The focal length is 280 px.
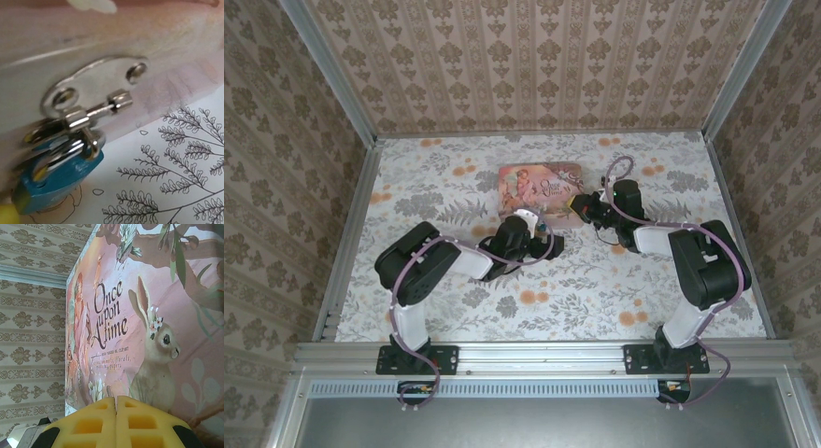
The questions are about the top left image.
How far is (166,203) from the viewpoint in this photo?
127mm

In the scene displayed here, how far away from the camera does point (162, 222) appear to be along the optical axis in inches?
4.82

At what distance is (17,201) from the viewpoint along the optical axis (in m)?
0.093

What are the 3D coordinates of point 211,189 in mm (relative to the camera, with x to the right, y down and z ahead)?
(50, 39, 137)

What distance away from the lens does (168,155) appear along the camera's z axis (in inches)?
5.48

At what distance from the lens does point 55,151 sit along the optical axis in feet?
0.265

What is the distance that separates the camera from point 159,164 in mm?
135

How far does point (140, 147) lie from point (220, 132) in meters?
0.053

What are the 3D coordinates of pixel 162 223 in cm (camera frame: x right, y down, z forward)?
(2.2, 4.9, 12.2)

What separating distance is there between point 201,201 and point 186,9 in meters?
0.102

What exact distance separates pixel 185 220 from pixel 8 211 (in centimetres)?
7.6

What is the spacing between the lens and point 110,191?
4.81 inches

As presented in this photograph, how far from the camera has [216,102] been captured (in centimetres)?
16.7

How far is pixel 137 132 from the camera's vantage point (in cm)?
14.0

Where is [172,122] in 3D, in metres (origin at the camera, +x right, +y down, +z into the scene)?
(0.032, 0.006, 0.149)
